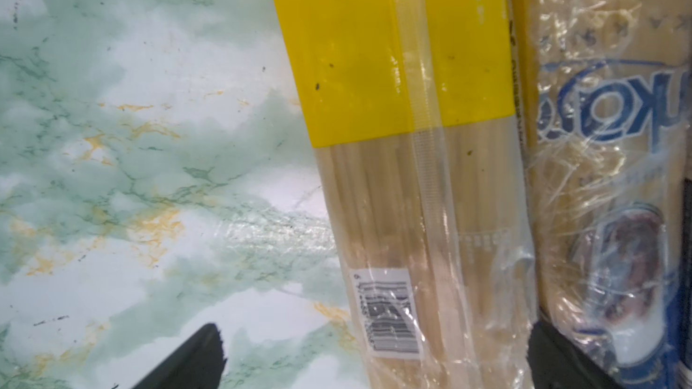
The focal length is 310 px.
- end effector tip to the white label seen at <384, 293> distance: 2.5 cm
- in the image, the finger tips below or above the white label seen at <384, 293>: below
